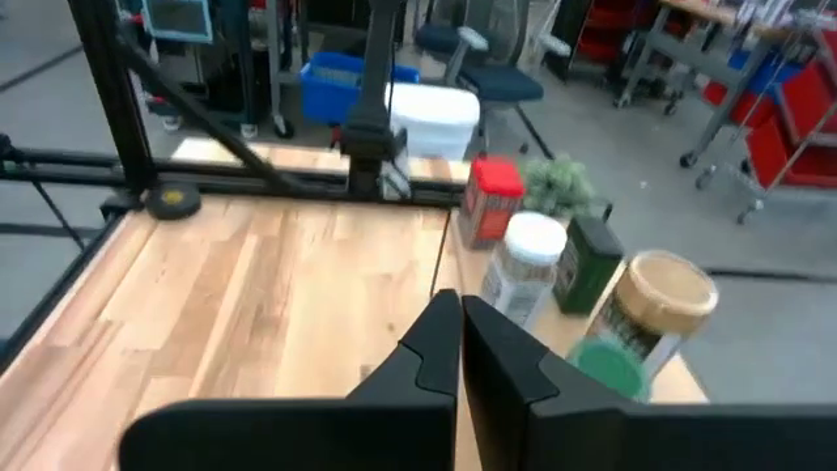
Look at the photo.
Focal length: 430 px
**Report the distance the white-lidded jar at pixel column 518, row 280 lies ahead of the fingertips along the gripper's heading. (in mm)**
About 193 mm along the axis.

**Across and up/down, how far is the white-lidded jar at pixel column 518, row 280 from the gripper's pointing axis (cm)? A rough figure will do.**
Move 6 cm to the right and 9 cm down.

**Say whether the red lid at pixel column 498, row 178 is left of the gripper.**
No.

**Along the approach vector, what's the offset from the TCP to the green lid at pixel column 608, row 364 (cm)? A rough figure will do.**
10 cm from the fingertips.

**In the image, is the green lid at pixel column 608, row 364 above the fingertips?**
No.

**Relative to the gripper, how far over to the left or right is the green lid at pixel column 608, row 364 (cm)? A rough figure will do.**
Approximately 9 cm to the right.

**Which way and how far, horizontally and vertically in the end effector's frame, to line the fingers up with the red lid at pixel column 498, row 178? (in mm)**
The in-plane displacement from the gripper axis to the red lid at pixel column 498, row 178 amounts to 69 mm to the right and 38 mm down.

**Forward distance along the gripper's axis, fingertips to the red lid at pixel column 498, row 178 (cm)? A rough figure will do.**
Roughly 33 cm.

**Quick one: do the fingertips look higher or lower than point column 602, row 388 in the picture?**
The fingertips are higher in the picture.

